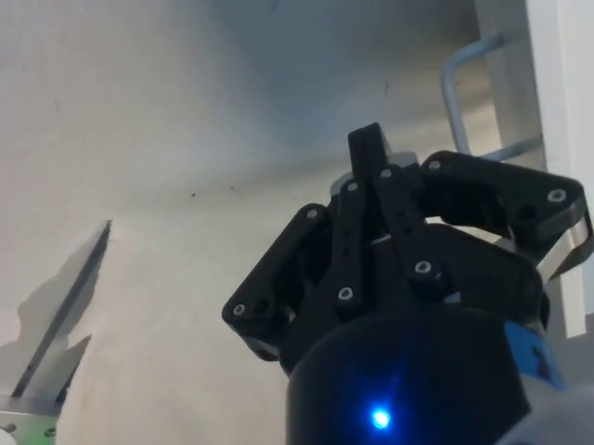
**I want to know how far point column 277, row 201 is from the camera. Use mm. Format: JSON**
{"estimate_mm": 517}

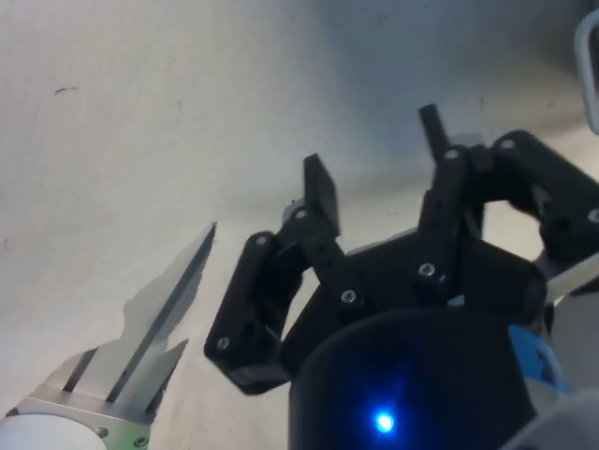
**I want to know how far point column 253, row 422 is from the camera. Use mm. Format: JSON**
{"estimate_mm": 588}

